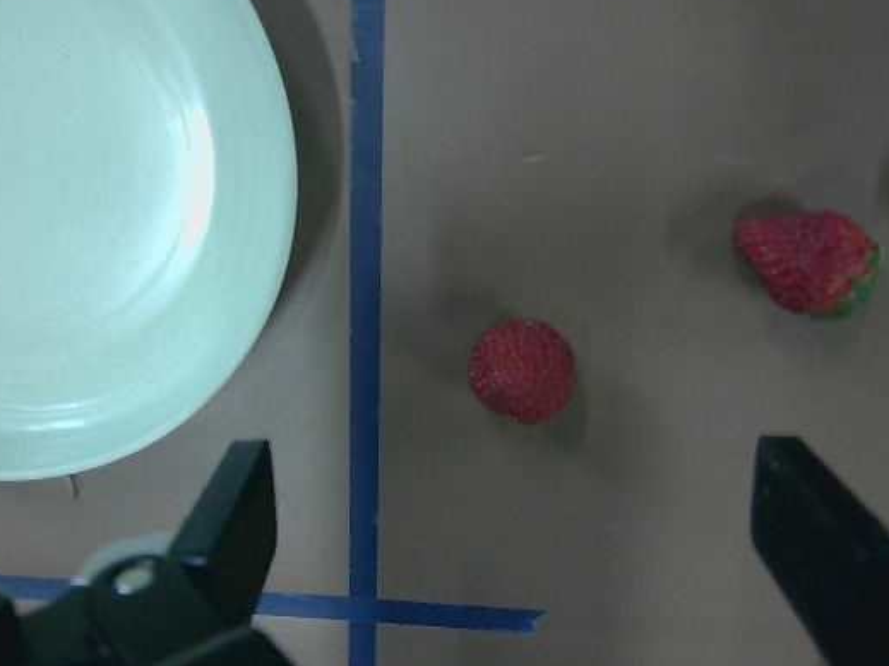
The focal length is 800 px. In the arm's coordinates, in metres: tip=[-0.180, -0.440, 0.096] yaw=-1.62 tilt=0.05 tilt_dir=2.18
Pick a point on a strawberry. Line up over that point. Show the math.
Strawberry: at (814, 261)
Going straight down, the gripper lands at: (508, 334)
Gap right in the picture ≈ 0.083 m
Gap up in the picture ≈ 0.025 m
Picture right, in the arm's axes = (cos(yaw), sin(yaw)) = (cos(-1.62), sin(-1.62)) = (-0.049, -0.999)
Picture up, in the arm's axes = (-sin(yaw), cos(yaw)) = (0.999, -0.049)
Move = gap right × picture right + gap up × picture up = 0.083 × (-0.049, -0.999) + 0.025 × (0.999, -0.049) = (0.021, -0.084) m
Goal = tip + move = (-0.180, -0.440) + (0.021, -0.084) = (-0.159, -0.524) m
Distance to move = √(0.021² + (-0.084)²) = 0.087 m
Lined up before moving (within 0.02 m)? 0.087 ≥ 0.02, so no
